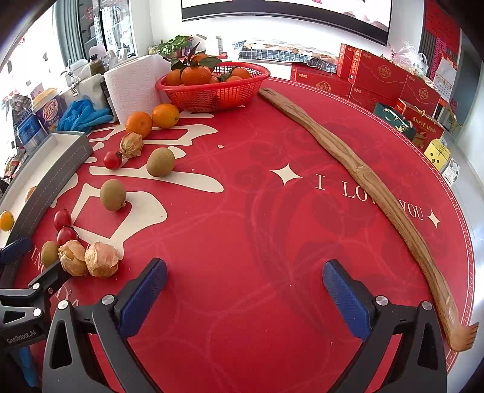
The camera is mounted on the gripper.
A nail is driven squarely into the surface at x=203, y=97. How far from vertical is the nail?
65 deg
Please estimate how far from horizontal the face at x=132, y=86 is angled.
89 deg
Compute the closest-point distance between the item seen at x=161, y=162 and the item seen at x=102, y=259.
73 millimeters
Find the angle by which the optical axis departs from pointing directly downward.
39 deg
